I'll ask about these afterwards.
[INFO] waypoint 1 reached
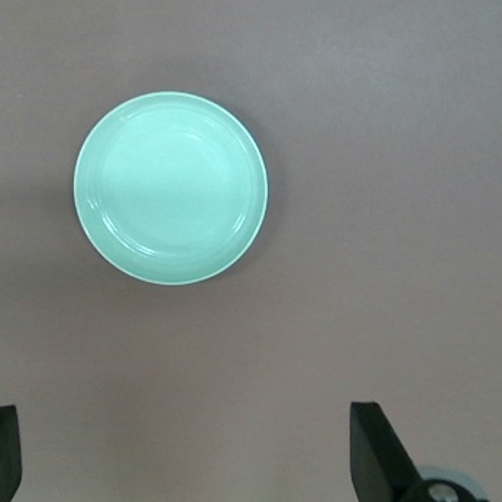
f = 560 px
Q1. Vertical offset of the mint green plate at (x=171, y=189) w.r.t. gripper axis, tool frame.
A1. Up by 3.1 centimeters.

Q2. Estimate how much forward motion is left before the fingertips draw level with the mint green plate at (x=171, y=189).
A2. 43.5 centimeters.

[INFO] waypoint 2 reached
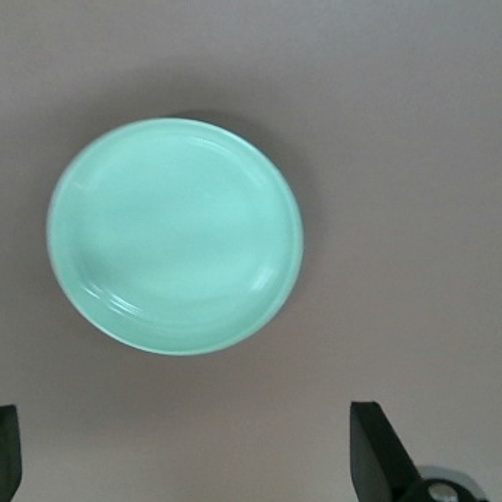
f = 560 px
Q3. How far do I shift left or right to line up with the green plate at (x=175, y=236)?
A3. Left by 2.4 centimeters.

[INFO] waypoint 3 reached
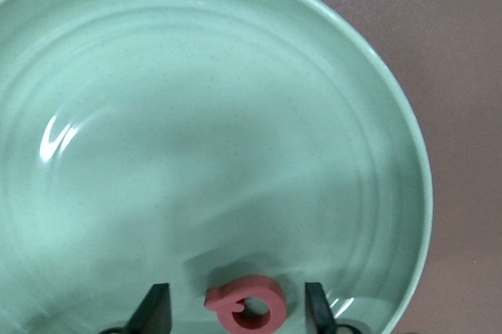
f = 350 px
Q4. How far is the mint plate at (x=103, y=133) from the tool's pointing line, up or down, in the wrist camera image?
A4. Up by 7.7 centimeters.

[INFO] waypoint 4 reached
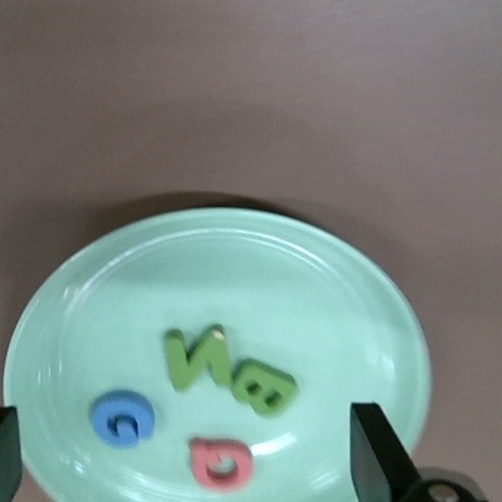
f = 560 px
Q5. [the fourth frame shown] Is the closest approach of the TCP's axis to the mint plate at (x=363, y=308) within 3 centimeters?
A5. No.

